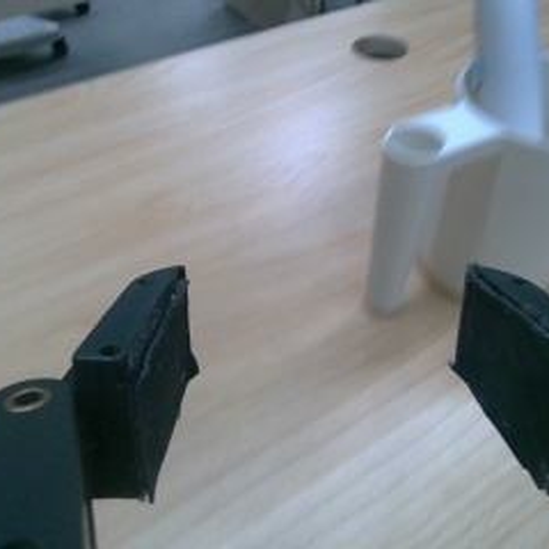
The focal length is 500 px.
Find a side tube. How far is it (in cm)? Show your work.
Position in the image: (406, 216)
Edges: (375, 214), (425, 221)
Size in the image = √((425 − 375)² + (221 − 214)²) = 50 px
Physical size ≈ 1.9 cm
Distance = focal length × physical size ÷ size in the image = 500 × 1.9 ÷ 50 = 19.0 cm
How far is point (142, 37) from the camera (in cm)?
175.6
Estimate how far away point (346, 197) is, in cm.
30.6
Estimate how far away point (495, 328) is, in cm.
8.8
